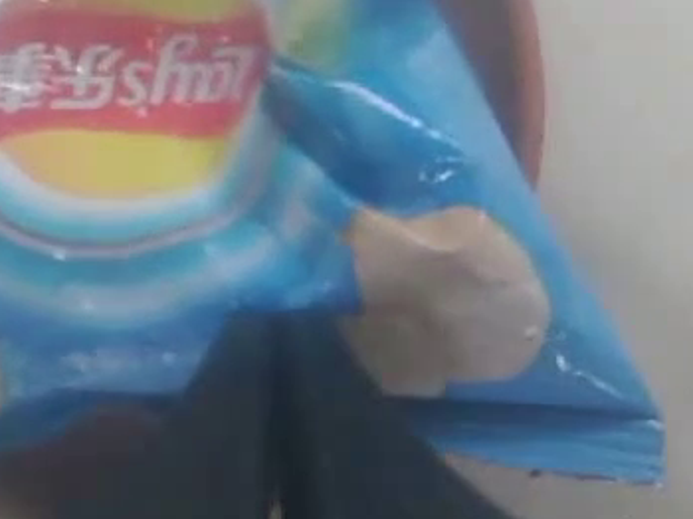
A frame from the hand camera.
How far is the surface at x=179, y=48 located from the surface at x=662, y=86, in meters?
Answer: Roughly 0.100 meters.
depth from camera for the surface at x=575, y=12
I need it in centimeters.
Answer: About 18.6 centimeters.
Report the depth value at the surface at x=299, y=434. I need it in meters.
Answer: It's 0.089 meters away.
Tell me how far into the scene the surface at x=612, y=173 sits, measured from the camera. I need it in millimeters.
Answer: Maybe 184 millimeters.
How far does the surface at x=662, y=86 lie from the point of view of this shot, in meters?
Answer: 0.187 meters, roughly.
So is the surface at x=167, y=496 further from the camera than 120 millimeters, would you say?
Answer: No
